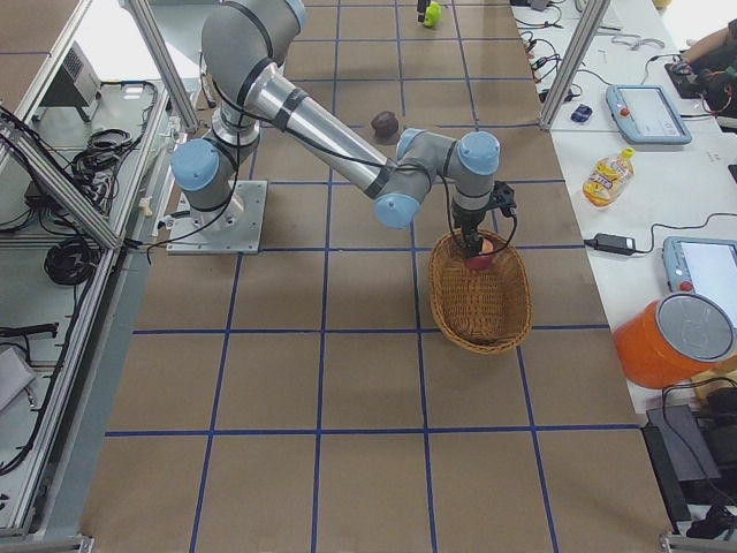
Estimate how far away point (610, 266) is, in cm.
123.4
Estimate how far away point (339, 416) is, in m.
0.960
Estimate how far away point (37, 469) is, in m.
1.518
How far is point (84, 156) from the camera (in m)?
2.204
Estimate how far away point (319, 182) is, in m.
1.300
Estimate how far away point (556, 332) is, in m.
1.054
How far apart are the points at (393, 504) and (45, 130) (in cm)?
266.8
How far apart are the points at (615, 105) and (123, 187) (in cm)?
222.5
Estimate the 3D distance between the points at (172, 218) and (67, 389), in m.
0.980
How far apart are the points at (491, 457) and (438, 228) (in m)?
0.606
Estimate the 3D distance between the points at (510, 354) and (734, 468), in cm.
49.4
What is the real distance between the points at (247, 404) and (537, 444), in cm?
65.3
